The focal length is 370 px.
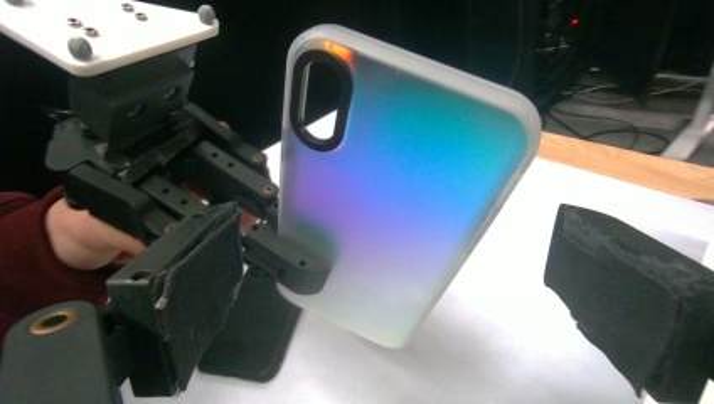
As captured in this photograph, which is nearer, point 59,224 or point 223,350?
point 59,224

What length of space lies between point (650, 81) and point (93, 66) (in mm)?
1812

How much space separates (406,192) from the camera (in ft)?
0.398

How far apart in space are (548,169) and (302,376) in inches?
14.05

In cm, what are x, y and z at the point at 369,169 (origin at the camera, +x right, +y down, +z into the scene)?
(0.4, -1.0, 12.1)

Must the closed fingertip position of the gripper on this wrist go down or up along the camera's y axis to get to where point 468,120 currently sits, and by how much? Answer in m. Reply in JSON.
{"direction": "up", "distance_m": 0.029}

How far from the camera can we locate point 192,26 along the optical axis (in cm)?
14.3

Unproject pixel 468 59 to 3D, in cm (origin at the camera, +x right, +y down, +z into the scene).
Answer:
(46.5, -58.2, 150.5)

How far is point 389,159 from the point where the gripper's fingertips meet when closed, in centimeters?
2.0

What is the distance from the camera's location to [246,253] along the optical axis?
16.9 cm

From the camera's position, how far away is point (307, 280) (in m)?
0.163

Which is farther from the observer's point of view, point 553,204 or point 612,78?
point 612,78

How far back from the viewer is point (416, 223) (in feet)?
0.418

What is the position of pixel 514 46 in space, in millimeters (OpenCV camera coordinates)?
(608, -595, 1399)

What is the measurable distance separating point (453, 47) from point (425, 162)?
156.7 cm

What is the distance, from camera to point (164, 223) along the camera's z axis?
0.157 m

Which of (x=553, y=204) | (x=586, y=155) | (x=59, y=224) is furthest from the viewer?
(x=586, y=155)

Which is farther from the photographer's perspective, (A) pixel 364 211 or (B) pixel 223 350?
(B) pixel 223 350

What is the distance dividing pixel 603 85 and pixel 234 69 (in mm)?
1782

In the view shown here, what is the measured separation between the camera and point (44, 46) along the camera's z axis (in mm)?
123

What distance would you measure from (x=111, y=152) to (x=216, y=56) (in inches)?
42.90

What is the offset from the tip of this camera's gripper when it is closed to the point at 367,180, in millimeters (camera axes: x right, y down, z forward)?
(-5, -13, 12)

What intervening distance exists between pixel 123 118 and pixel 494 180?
150 millimetres

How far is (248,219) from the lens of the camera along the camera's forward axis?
194mm

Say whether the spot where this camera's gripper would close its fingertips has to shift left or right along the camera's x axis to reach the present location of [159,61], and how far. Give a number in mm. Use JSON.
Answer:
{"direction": "left", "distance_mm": 95}

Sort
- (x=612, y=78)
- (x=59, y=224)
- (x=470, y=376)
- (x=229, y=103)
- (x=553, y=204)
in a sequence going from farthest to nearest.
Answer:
(x=612, y=78) → (x=229, y=103) → (x=553, y=204) → (x=470, y=376) → (x=59, y=224)

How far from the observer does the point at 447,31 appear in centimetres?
146.6
